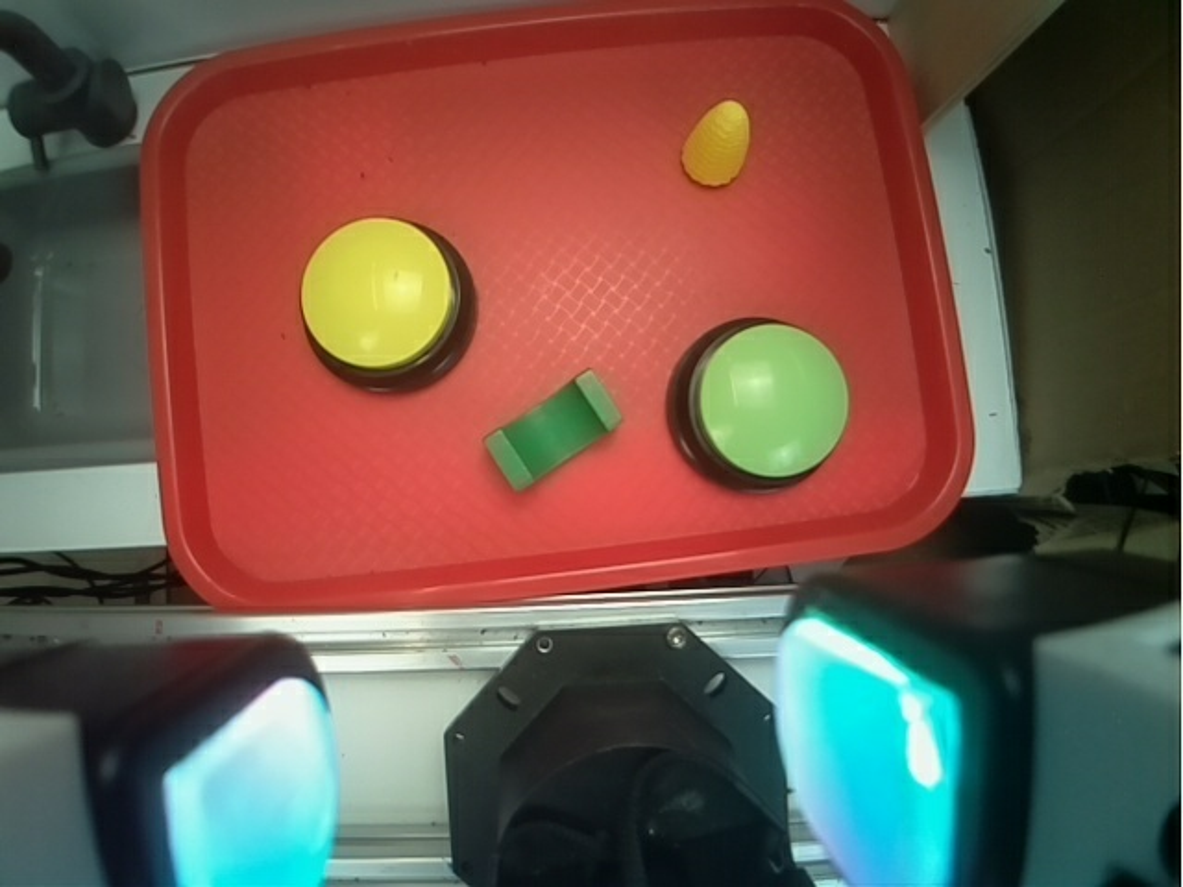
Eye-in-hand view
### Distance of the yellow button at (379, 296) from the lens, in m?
Estimated at 0.279 m.

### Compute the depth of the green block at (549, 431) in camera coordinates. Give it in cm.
That's 29.5 cm.

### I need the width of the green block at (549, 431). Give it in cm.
roughly 3.0 cm

